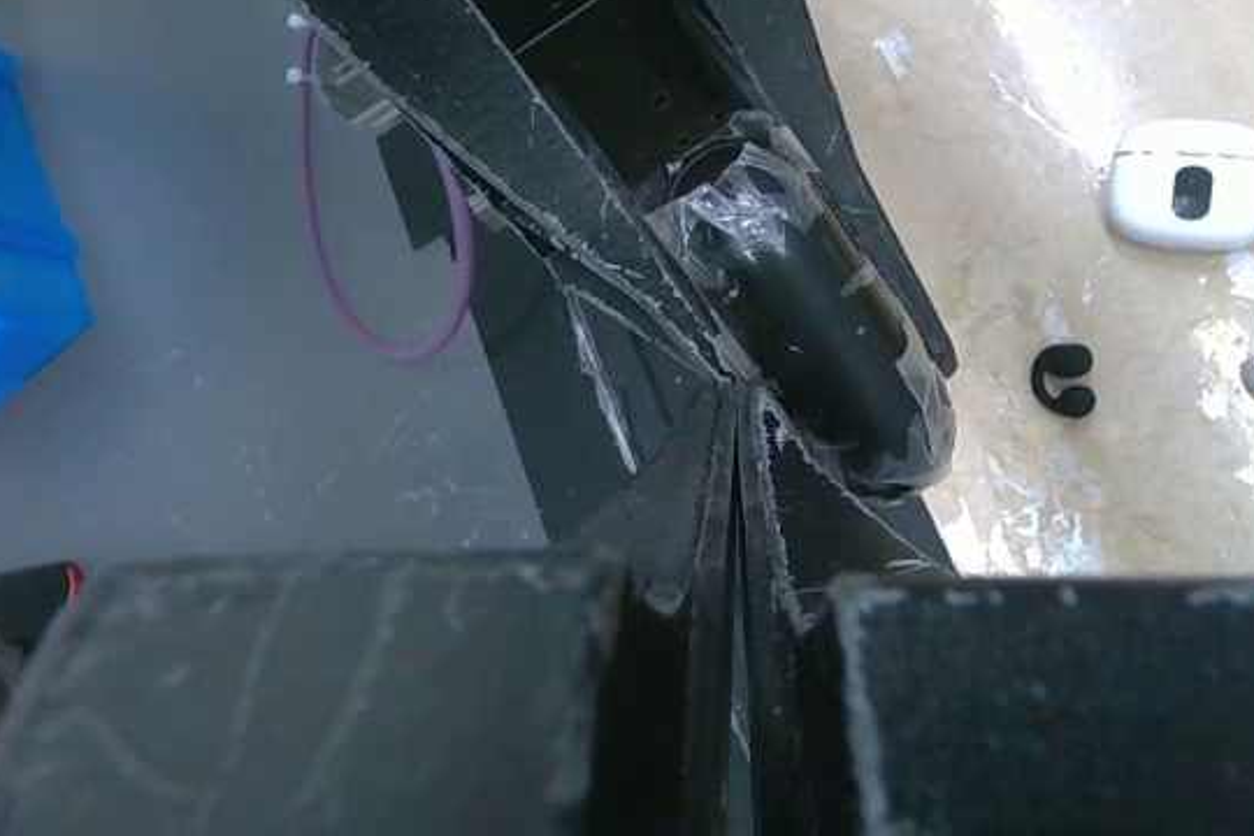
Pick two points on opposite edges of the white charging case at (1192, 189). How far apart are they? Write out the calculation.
Actual size ≈ 4.3 cm
Endpoints: (1189, 247), (1197, 121)
Size in pixels = √((1197 − 1189)² + (247 − 121)²) = 126 px
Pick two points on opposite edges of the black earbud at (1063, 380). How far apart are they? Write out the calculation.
Actual size ≈ 2.5 cm
Endpoints: (1063, 344), (1063, 414)
Size in pixels = 414 − 344 = 70 px
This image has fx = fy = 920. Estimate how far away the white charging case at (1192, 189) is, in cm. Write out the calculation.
Depth = focal length × actual size / size in pixels = 920 × 4.3 / 126 = 31.4 cm
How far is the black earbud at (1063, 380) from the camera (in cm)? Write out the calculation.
Depth = focal length × actual size / size in pixels = 920 × 2.5 / 70 = 32.9 cm
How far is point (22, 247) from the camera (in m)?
0.475
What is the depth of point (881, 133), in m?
0.373
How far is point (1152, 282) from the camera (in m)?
0.329
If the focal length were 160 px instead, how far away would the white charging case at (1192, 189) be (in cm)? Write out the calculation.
Depth = focal length × actual size / size in pixels = 160 × 4.3 / 126 = 5.5 cm
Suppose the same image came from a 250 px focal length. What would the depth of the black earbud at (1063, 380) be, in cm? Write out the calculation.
Depth = focal length × actual size / size in pixels = 250 × 2.5 / 70 = 8.9 cm
